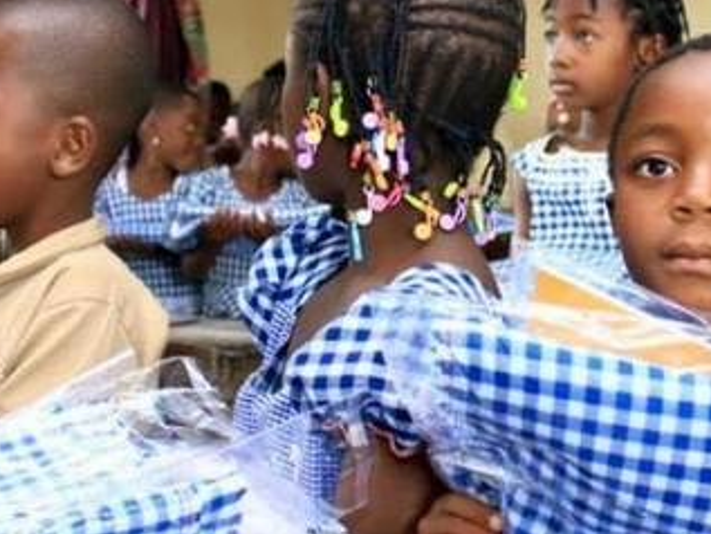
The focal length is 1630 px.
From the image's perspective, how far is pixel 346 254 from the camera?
175 centimetres

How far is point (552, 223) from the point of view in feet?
12.9

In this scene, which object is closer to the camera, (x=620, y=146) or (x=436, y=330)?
(x=436, y=330)

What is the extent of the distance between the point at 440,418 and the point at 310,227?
2.11 feet

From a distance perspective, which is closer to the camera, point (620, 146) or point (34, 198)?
point (620, 146)

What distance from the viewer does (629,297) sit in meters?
1.21

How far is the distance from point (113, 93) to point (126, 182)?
328cm

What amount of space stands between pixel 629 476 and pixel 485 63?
68cm

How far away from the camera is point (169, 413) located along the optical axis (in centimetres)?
149

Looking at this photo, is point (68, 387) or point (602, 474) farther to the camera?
point (68, 387)

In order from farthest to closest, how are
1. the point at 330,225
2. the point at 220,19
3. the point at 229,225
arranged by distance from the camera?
1. the point at 220,19
2. the point at 229,225
3. the point at 330,225

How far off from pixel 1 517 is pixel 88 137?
36.4 inches

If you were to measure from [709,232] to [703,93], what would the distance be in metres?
0.13

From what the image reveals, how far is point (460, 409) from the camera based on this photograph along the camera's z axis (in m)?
1.15

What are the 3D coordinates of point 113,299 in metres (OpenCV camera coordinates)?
(-0.30, 0.04, 2.05)

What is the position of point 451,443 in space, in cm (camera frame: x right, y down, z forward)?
(7, 13, 125)

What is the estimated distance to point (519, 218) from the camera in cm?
417

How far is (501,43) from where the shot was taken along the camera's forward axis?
5.55 feet

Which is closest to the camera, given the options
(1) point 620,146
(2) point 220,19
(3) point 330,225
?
(1) point 620,146

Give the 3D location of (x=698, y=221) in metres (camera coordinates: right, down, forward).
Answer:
(0.30, -0.04, 1.40)

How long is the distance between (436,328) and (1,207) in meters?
1.07

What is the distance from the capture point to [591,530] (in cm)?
118

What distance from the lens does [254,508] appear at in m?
1.34
